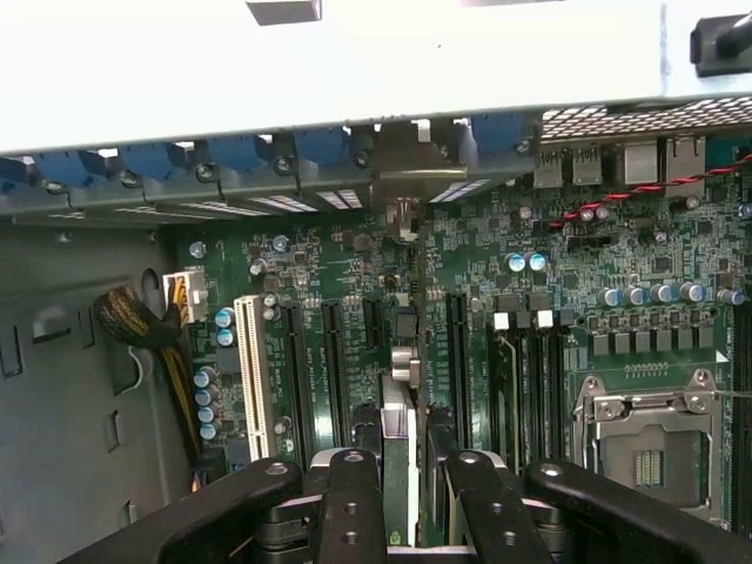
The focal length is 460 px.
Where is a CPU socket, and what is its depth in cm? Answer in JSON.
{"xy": [653, 441], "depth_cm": 23.3}
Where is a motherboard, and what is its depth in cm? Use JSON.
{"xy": [508, 329], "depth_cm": 22.1}
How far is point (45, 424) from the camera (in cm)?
14.4
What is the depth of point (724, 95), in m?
0.08
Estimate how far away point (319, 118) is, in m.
0.08
